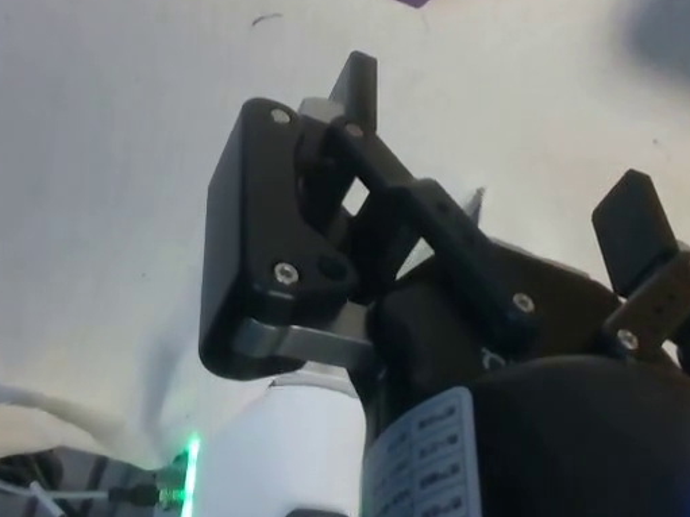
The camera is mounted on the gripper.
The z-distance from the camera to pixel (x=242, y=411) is 54.5 cm.
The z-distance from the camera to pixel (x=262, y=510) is 49.2 cm.
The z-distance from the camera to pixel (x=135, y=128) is 43.5 cm.
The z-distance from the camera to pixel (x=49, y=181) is 45.5 cm.
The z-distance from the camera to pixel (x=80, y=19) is 39.4 cm.
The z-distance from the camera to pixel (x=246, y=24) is 39.8 cm.
